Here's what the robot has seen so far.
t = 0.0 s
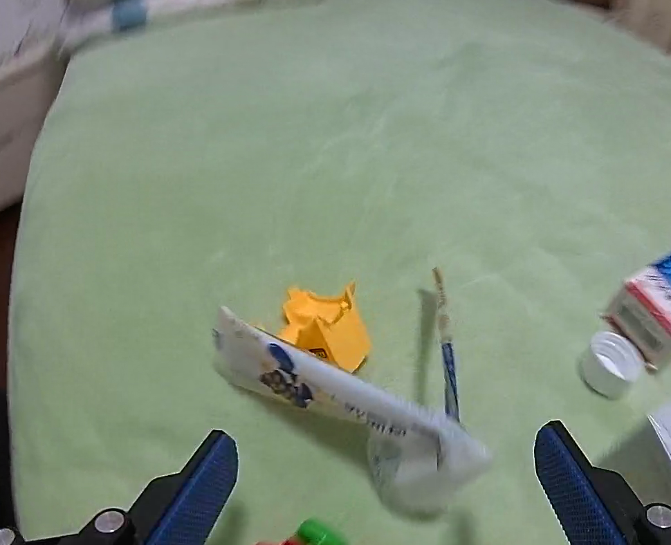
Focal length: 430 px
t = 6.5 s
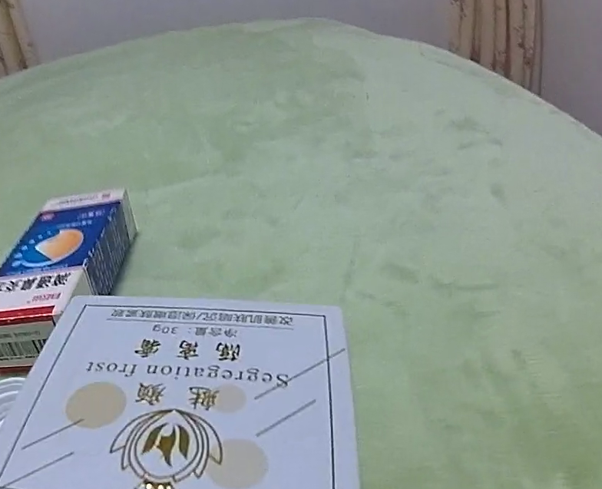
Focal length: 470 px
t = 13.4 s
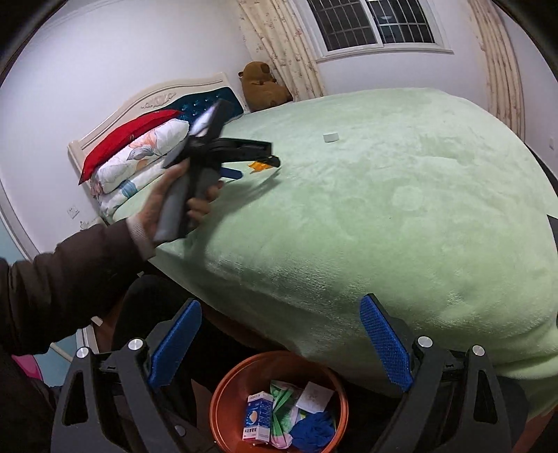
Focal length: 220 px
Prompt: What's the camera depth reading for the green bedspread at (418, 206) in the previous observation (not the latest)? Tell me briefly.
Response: That's 25.3 cm.

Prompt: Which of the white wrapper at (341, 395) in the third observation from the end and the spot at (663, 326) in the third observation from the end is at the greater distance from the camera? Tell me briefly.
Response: The spot at (663, 326) in the third observation from the end is deeper.

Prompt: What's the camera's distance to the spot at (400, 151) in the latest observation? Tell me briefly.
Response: Around 24.9 cm.

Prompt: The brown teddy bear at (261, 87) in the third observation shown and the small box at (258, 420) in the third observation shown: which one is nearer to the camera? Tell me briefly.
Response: The closer one is the small box.

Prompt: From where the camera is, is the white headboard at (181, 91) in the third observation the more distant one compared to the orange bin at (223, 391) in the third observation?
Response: yes

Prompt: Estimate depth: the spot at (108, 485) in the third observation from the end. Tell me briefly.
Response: Looks like 13.9 cm.

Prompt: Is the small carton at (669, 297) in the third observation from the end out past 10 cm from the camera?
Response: yes

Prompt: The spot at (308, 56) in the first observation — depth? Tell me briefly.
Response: That's 47.5 cm.

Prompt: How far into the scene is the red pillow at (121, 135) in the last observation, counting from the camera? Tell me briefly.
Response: Close to 76.3 cm.

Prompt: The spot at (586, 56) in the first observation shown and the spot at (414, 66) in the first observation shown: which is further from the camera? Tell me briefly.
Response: The spot at (586, 56) in the first observation shown, I'd say.

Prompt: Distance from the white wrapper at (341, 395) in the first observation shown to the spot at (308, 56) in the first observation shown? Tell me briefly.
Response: About 46.3 cm, straight-line.

